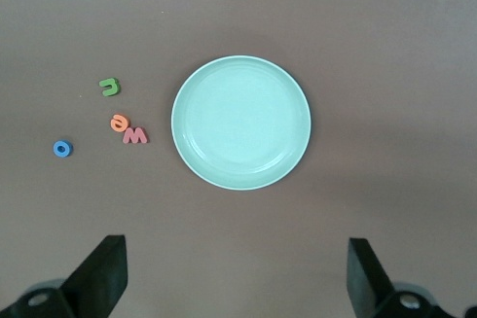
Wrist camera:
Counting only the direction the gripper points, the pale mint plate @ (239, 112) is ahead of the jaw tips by 396 mm.
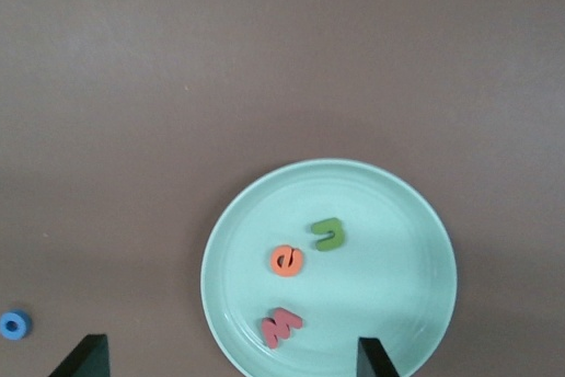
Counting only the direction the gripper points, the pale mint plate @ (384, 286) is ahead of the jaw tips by 181 mm.
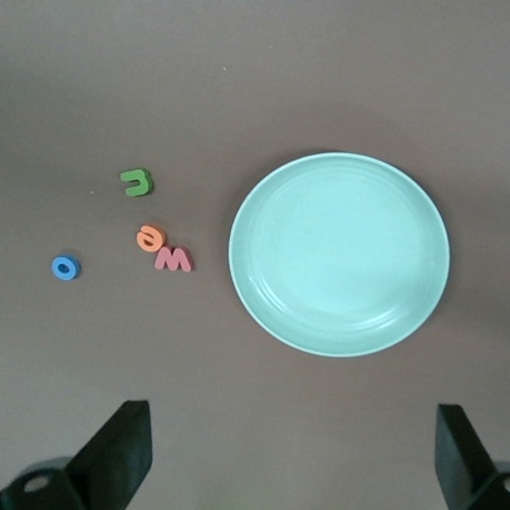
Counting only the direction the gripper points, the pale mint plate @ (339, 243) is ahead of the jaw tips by 296 mm.
